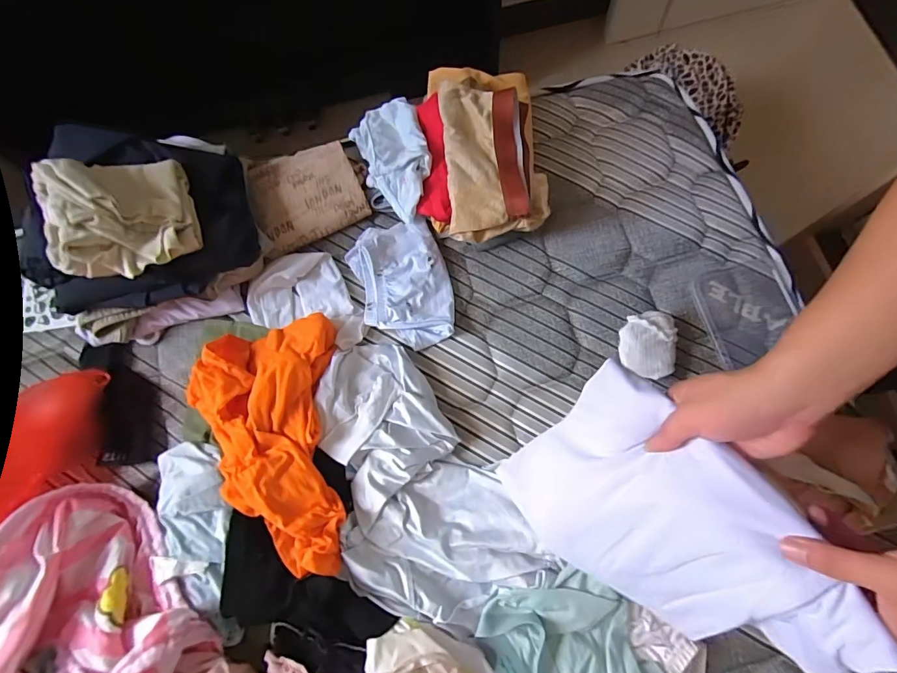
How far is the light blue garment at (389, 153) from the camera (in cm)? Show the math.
Edges: (367, 111), (411, 222)
Actual size ≈ 17.6 cm
Size in pixels = √((411 − 367)² + (222 − 111)²) = 119 px
Focal length ≈ 420 px
Depth = focal length × actual size / size in pixels = 420 × 17.6 / 119 = 62.1 cm
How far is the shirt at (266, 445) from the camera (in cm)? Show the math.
Edges: (279, 328), (296, 578)
Actual size ≈ 30.7 cm
Size in pixels = √((296 − 279)² + (578 − 328)²) = 251 px
Depth = focal length × actual size / size in pixels = 420 × 30.7 / 251 = 51.4 cm
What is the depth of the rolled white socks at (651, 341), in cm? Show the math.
Edges: (648, 311), (648, 379)
Actual size ≈ 9.0 cm
Size in pixels = 379 − 311 = 68 px
Depth = focal length × actual size / size in pixels = 420 × 9.0 / 68 = 55.6 cm
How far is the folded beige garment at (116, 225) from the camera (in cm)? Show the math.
Edges: (42, 218), (198, 218)
Actual size ≈ 19.1 cm
Size in pixels = 198 − 42 = 156 px
Depth = focal length × actual size / size in pixels = 420 × 19.1 / 156 = 51.4 cm
